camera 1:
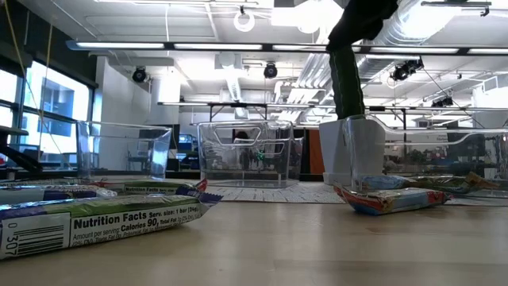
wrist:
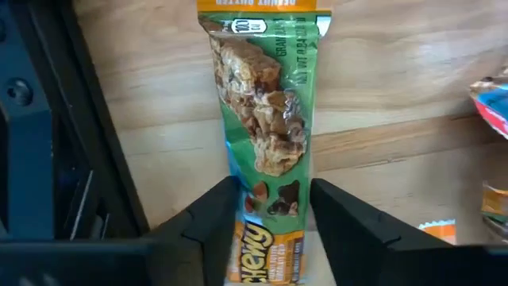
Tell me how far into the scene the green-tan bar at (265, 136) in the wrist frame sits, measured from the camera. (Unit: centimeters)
~8.8 cm.

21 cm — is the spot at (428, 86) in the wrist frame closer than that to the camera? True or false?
True.

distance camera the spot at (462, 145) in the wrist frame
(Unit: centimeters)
~9.6 cm.

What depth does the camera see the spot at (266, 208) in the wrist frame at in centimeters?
~10.0 cm.

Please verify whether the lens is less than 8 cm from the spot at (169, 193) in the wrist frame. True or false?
False.

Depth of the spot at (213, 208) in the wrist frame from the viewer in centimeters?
~7.4 cm.

